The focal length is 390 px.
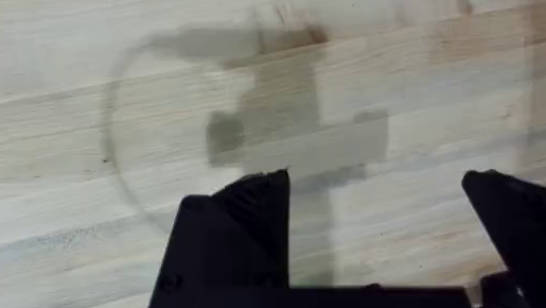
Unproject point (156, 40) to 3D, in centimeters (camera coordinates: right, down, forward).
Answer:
(-11.6, -11.2, 38.9)

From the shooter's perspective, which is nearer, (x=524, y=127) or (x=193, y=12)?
(x=193, y=12)

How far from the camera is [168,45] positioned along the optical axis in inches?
15.37

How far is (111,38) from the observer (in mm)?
384

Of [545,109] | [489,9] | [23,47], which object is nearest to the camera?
[23,47]

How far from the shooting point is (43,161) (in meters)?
0.401

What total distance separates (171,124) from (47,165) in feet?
0.427

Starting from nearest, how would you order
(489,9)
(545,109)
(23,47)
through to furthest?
(23,47) < (489,9) < (545,109)

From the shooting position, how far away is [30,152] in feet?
1.306

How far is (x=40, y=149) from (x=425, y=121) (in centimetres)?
40.9

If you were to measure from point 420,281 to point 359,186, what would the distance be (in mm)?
150

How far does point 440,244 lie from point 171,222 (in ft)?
1.047

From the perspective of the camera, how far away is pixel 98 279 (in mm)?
430

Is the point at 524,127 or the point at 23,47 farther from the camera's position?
the point at 524,127

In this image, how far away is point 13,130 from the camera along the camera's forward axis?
0.392 meters

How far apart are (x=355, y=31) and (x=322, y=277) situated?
282 millimetres

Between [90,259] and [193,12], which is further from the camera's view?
[90,259]

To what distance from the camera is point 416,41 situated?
0.413 m

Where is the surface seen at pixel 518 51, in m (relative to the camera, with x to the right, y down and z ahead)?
(0.279, -0.116, 0.425)

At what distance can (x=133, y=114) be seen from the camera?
400 mm

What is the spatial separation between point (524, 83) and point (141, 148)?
43.4cm

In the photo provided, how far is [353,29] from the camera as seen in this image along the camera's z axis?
40.4 cm

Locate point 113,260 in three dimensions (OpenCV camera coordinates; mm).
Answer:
(-172, 116, 428)
